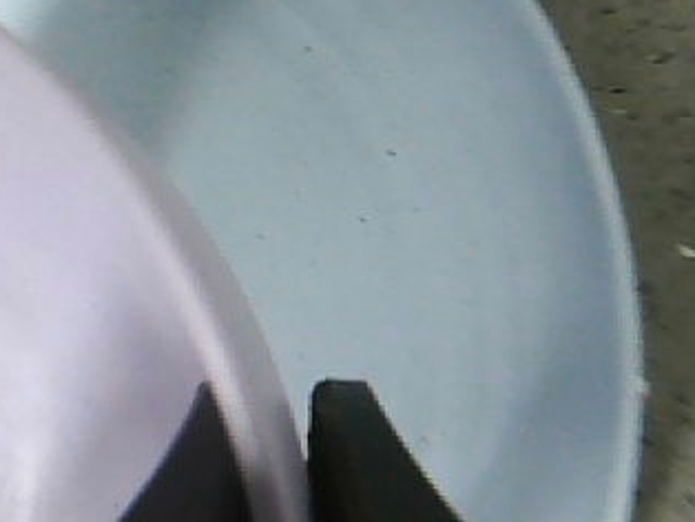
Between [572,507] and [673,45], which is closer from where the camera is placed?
[572,507]

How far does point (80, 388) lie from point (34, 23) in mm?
88

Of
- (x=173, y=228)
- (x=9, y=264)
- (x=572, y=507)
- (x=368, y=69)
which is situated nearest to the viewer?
(x=173, y=228)

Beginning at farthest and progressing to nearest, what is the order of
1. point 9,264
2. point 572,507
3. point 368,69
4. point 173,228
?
point 368,69 > point 572,507 > point 9,264 > point 173,228

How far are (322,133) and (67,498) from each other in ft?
0.269

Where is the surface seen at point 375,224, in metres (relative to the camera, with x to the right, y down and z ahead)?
(0.005, -0.007, 0.197)

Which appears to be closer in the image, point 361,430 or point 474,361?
point 361,430

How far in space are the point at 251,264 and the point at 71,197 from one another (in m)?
0.061

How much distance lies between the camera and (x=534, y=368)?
0.609ft

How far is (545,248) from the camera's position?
0.184 metres

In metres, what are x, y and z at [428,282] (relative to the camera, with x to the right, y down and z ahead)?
(0.014, 0.004, 0.195)

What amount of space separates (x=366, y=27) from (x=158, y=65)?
39 millimetres

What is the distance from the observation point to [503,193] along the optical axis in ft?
0.619

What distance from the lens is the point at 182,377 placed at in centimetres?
13.3

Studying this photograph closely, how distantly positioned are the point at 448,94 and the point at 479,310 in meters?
0.038

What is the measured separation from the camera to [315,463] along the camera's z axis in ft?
0.331

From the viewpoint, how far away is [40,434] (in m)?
0.147

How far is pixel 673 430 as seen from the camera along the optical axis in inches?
7.83

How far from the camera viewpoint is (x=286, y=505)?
99 mm

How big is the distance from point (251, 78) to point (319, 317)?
0.045 meters

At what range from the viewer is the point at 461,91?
0.191 metres

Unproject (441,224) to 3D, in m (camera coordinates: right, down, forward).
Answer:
(0.017, -0.007, 0.195)

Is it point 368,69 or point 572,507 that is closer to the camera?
point 572,507
